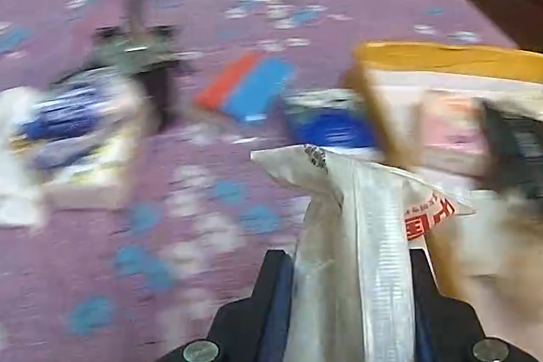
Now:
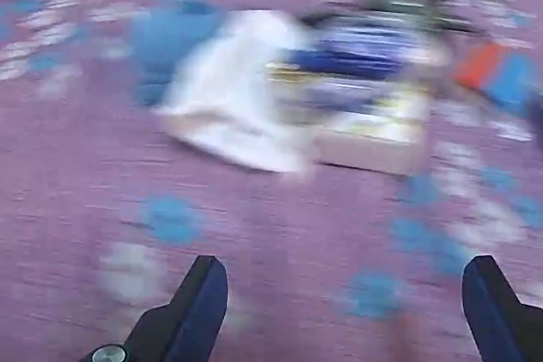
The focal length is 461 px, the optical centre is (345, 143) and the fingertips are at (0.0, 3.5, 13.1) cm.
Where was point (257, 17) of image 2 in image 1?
[11, 96]
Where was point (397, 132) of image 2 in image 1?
[104, 175]
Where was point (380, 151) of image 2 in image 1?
[95, 194]
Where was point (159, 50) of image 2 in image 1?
out of view
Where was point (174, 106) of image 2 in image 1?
out of view
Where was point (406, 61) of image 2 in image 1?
[96, 116]
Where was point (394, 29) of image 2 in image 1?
[93, 87]
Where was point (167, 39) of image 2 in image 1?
out of view
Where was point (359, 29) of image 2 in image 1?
[67, 94]
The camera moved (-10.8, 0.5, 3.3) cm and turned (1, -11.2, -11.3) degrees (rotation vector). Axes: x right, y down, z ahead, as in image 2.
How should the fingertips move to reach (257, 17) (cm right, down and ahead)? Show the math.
In image 1: (11, 96)
Lens distortion: too large to triangulate
Estimated depth ≈ 23.2 cm
Right of the camera ≈ -4.6 cm
Down from the camera ≈ -6.6 cm
Offset = (right, down, depth) − fingertips = (-4.6, -6.6, 23.2) − (0.0, 3.5, 13.1) = (-4.6, -10.1, 10.1) cm
Between the fingers? no
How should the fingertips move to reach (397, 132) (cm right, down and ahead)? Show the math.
In image 1: (104, 175)
Lens distortion: too large to triangulate
Estimated depth ≈ 20.7 cm
Right of the camera = (x − centre x) × depth ÷ focal length = (397 − 345) × 20.7 ÷ 461 = 2.3 cm
Down from the camera = (y − centre y) × depth ÷ focal length = (132 − 143) × 20.7 ÷ 461 = -0.5 cm
Offset = (right, down, depth) − fingertips = (2.3, -0.5, 20.7) − (0.0, 3.5, 13.1) = (2.3, -4.0, 7.6) cm
Between the fingers? no
